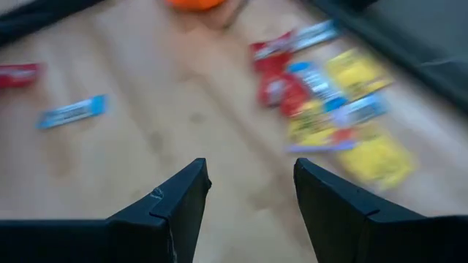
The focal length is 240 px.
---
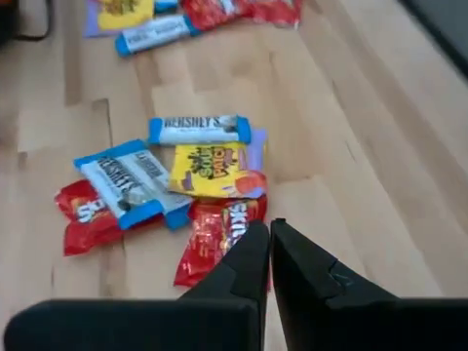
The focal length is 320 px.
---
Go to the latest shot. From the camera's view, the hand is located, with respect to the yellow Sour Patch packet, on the right.
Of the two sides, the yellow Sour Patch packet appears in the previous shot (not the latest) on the right.
